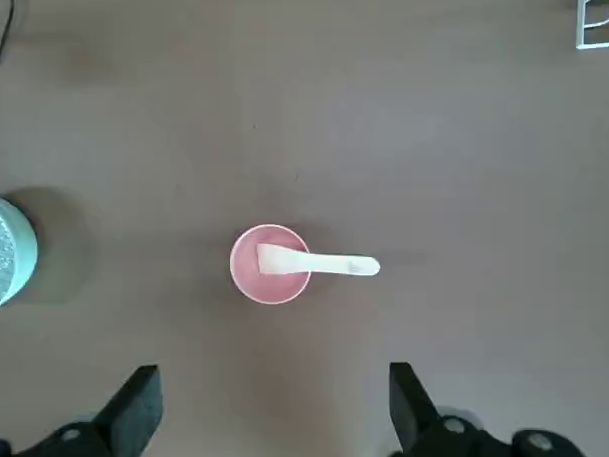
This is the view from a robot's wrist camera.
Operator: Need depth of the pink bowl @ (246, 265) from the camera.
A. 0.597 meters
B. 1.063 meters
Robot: A
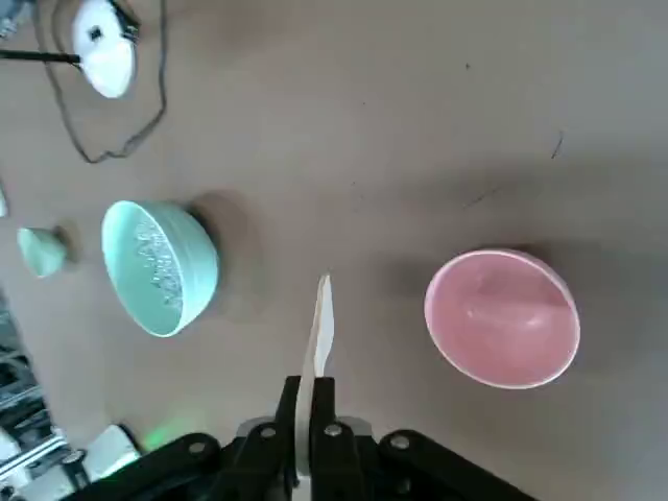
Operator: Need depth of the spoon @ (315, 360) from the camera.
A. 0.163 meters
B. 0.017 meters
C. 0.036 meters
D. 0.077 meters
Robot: A
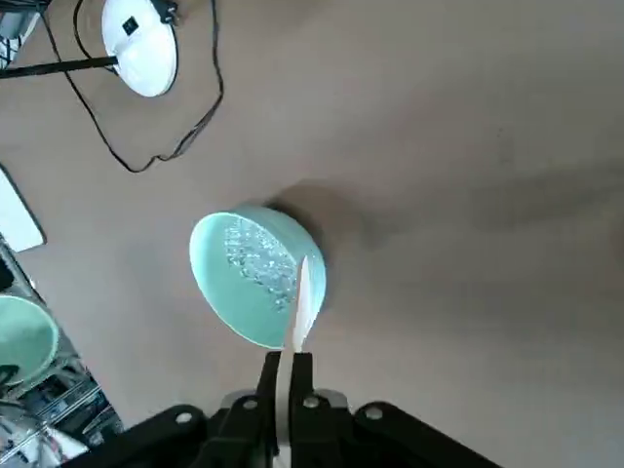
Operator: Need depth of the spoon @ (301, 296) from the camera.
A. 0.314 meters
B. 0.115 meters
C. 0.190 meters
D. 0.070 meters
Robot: C
